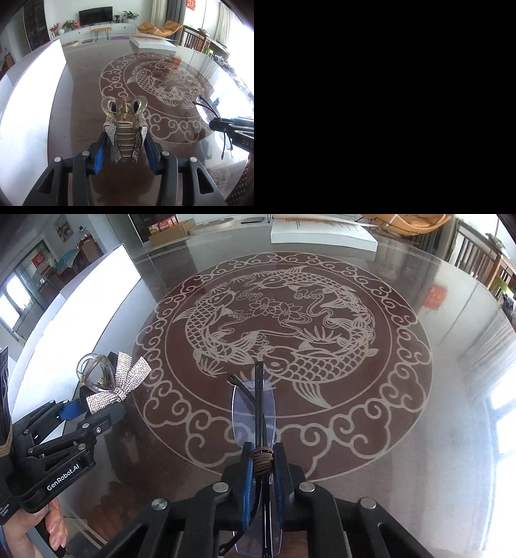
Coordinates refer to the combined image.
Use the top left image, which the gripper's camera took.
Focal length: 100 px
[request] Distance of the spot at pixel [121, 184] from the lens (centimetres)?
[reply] The camera is 10.6 cm from the spot at pixel [121, 184].
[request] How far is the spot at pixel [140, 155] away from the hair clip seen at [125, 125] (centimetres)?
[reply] Straight line: 6.6 cm.
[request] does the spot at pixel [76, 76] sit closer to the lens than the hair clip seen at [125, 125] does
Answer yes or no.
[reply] no
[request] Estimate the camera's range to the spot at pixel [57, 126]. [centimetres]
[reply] Approximately 15.0 cm.
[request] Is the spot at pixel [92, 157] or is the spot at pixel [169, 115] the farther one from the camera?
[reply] It would be the spot at pixel [169, 115].
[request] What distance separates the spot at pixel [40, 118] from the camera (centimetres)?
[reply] Its depth is about 12.0 cm.
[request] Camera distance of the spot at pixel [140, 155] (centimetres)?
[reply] That's 13.1 cm.
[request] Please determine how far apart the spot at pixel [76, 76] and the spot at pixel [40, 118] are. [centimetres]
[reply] Around 15.6 cm, point to point.
